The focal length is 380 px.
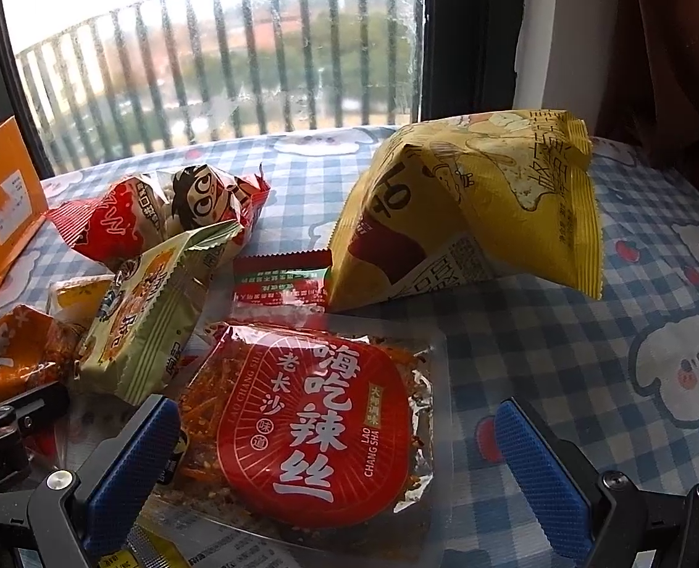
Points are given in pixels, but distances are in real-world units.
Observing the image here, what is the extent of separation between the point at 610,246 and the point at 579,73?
0.969 ft

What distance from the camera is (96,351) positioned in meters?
0.143

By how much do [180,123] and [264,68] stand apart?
174mm

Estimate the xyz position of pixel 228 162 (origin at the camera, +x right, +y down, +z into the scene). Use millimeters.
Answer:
(-116, -118, 341)

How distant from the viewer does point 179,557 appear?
91 mm

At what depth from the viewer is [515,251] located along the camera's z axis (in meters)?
0.149

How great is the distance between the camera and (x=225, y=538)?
0.318 feet

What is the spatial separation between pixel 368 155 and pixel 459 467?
0.279 meters

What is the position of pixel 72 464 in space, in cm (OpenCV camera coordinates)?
(-13.6, 8.9, 13.5)

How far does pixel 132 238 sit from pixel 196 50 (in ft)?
1.454

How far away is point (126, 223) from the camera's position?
0.679 feet

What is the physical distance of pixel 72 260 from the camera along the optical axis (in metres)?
0.248

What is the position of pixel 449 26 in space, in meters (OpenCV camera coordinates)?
(0.146, -0.367, 0.438)

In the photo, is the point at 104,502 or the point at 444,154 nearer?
the point at 104,502

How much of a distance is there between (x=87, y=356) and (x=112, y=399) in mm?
32

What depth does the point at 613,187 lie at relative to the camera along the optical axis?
0.308 m

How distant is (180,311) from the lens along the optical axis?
148 millimetres

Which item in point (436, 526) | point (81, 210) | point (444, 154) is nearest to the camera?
point (436, 526)

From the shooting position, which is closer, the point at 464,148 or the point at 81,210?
the point at 464,148

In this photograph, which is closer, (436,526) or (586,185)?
(436,526)

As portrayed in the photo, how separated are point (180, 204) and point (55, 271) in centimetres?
13.6

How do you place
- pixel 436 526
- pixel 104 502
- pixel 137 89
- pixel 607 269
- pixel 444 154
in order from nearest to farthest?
pixel 104 502 < pixel 436 526 < pixel 444 154 < pixel 607 269 < pixel 137 89

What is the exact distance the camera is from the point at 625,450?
136 millimetres
